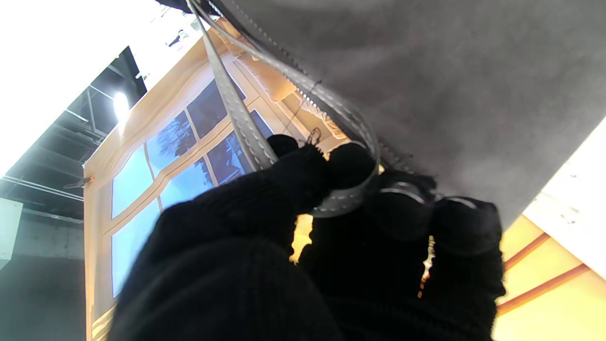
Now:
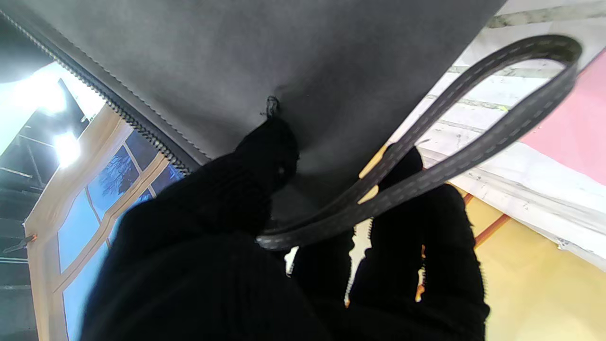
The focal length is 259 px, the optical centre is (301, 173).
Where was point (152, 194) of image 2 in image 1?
[207, 163]
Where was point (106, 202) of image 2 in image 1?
[162, 161]
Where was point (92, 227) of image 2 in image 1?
[145, 182]
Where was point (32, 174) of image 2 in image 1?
[88, 119]
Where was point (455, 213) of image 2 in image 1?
moved
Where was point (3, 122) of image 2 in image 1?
[82, 69]
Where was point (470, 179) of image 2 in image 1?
[557, 221]
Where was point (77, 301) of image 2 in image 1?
[124, 247]
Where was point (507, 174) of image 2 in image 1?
out of view
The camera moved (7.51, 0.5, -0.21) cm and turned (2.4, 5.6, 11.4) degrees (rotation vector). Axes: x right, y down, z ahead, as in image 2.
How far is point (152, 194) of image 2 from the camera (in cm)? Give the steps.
Match in image 1: (207, 163)
Lens distortion: small
Without the rotation = (207, 163) rotated by (-2.4, -5.6, -11.4) degrees = (178, 196)
Disparity in x = 178 - 152 = 26 px
Pixels from centre = 178 - 301 = -123 px
Depth = (focal length * move right - pixels from centre * move ahead) / disparity = (259 * 7.51 - (-123) * (-0.21)) / 26 = (1945.09 - 25.83) / 26 = 1919.26 / 26 = 73.8 cm
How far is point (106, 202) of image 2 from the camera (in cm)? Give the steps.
Match in image 1: (162, 161)
Lens distortion: small
Without the rotation = (162, 161) rotated by (-2.4, -5.6, -11.4) degrees = (129, 203)
Disparity in x = 129 - 106 = 23 px
Pixels from centre = 129 - 301 = -172 px
Depth = (focal length * move right - pixels from centre * move ahead) / disparity = (259 * 7.51 - (-172) * (-0.21)) / 23 = (1945.09 - 36.12) / 23 = 1908.97 / 23 = 83.0 cm
